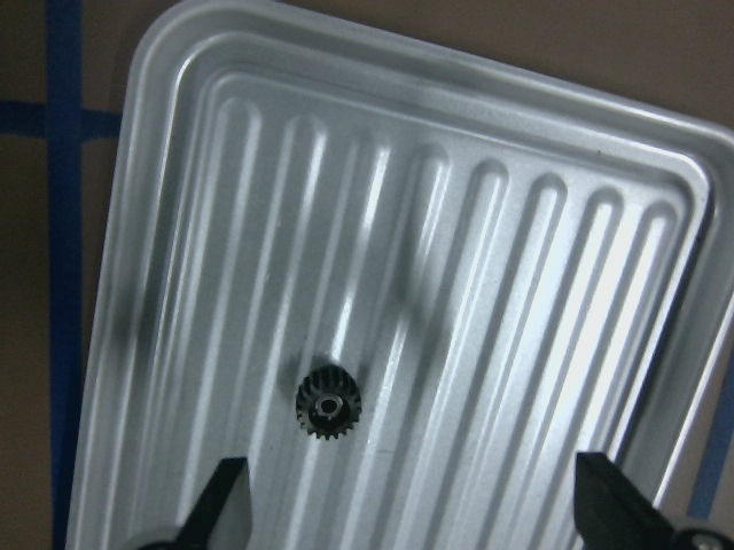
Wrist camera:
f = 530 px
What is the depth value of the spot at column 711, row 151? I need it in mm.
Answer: 173 millimetres.
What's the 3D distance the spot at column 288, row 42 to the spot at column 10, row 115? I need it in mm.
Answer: 84 millimetres.
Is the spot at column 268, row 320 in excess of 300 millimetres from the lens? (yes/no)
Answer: No.
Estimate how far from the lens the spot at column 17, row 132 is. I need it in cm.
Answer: 15.7 centimetres.
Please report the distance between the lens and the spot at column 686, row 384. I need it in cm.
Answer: 18.8 centimetres.
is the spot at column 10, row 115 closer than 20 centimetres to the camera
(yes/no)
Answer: Yes.
